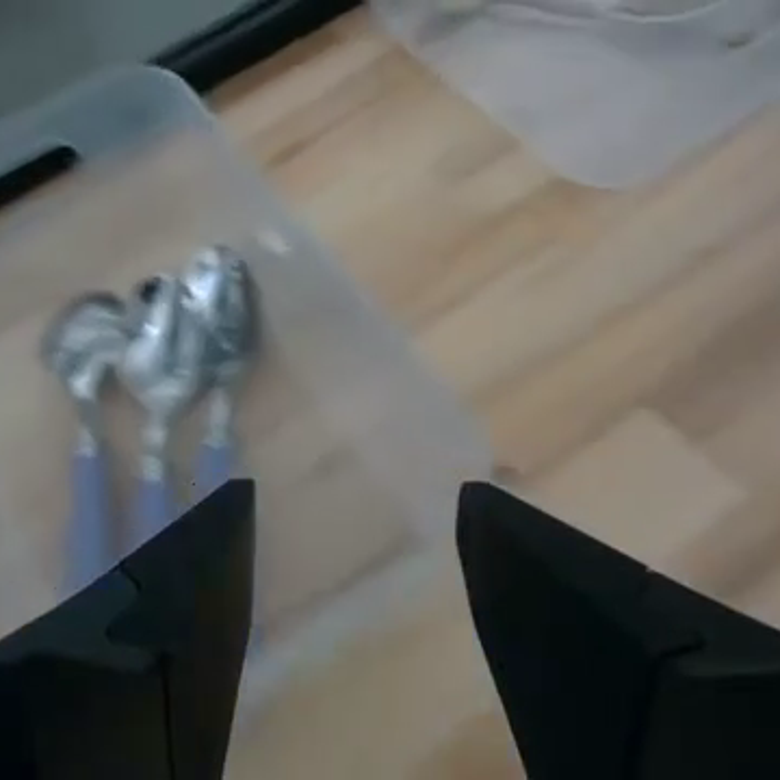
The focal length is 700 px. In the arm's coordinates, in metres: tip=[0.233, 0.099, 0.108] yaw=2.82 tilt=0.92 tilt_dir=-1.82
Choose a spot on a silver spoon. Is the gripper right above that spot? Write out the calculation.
Silver spoon: pixel (85, 336)
Going straight down, the gripper lands at: (382, 672)
Offset right in the image ≈ -0.108 m
Offset up in the image ≈ 0.126 m
Image right, in the arm's axes = (cos(yaw), sin(yaw)) = (cos(2.82), sin(2.82)) = (-0.949, 0.316)
Image up, in the arm's axes = (-sin(yaw), cos(yaw)) = (-0.316, -0.949)
Move = offset right × image right + offset up × image up = -0.108 × (-0.949, 0.316) + 0.126 × (-0.316, -0.949) = (0.063, -0.154) m
Target = tip + move = (0.233, 0.099) + (0.063, -0.154) = (0.296, -0.055) m
Length of the move = √(0.063² + (-0.154)²) = 0.166 m
Lined up (within 0.02 m)? 0.166 ≥ 0.02, so no
